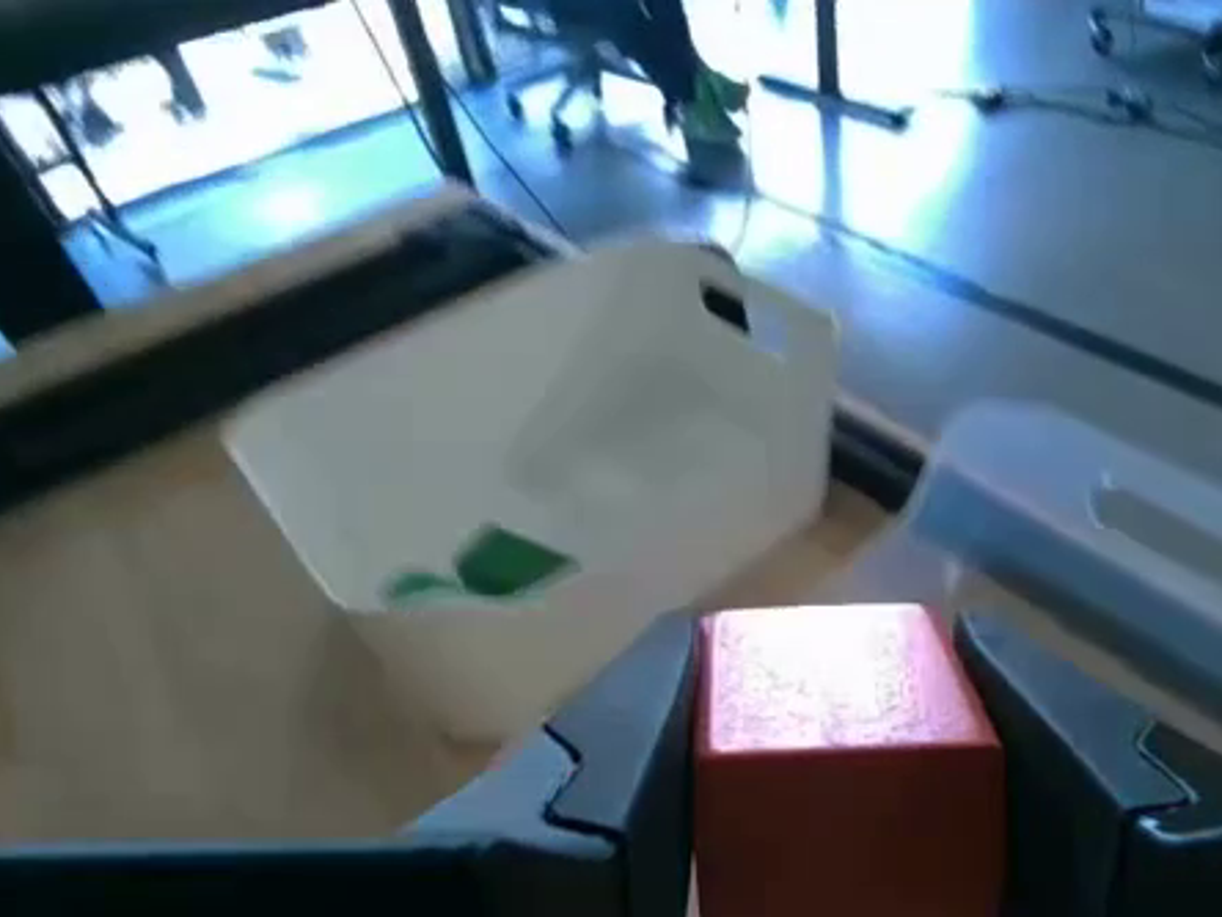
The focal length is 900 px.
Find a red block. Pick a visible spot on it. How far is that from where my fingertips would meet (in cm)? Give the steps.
Where the fingertips would meet: at (826, 650), depth ≈ 10.9 cm
Red block: at (846, 739), depth ≈ 7.8 cm
Ahead = object depth − fingertip depth = 7.8 − 10.9 = -3.1 cm
Right of the fingertips ≈ -0.1 cm
Down from the fingertips ≈ 0.2 cm
Total distance = √(ahead² + right² + down²) = √((-3.1)² + (-0.1)² + 0.2²) = 3.1 cm
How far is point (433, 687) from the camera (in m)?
0.28
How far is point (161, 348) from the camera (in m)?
0.50
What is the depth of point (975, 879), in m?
0.08
